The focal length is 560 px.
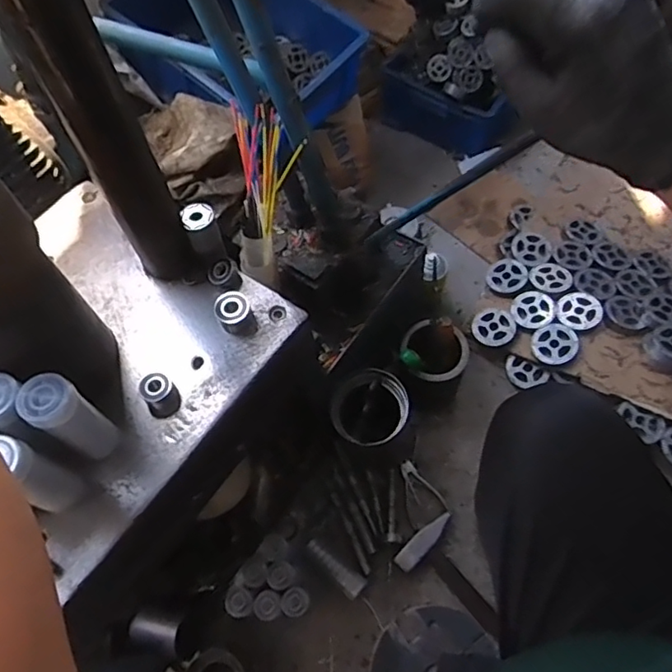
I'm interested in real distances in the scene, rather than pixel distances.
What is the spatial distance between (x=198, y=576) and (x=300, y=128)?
2.197 feet

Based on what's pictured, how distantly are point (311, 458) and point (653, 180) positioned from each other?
74.9cm

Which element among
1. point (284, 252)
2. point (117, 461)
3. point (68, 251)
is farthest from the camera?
point (284, 252)

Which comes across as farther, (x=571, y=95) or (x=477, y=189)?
(x=477, y=189)

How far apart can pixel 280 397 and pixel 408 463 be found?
338mm

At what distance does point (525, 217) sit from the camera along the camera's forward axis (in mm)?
1174

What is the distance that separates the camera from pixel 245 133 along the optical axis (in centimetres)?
68.5

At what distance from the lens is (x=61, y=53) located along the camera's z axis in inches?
16.84

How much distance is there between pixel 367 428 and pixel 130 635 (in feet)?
1.494

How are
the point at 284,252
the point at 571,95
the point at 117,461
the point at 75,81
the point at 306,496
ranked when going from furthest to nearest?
the point at 306,496 → the point at 284,252 → the point at 117,461 → the point at 75,81 → the point at 571,95

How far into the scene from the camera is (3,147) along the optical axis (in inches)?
31.66

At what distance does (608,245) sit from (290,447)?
0.753 m

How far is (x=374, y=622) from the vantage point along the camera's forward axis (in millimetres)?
878

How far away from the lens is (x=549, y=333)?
39.77 inches

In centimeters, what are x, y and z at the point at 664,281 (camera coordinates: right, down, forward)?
(61.4, -10.2, 105.6)

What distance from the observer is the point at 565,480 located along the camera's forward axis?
0.537 m

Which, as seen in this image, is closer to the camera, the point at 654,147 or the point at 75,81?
the point at 654,147

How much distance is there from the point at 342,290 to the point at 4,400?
49.2cm

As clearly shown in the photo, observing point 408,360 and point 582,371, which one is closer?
point 408,360

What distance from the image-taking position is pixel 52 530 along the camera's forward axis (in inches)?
21.35

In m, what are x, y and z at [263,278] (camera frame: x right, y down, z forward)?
(-0.095, -0.075, 0.742)

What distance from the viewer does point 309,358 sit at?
738 millimetres

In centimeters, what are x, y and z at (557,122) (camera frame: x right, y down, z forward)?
(13.4, -12.9, 34.1)
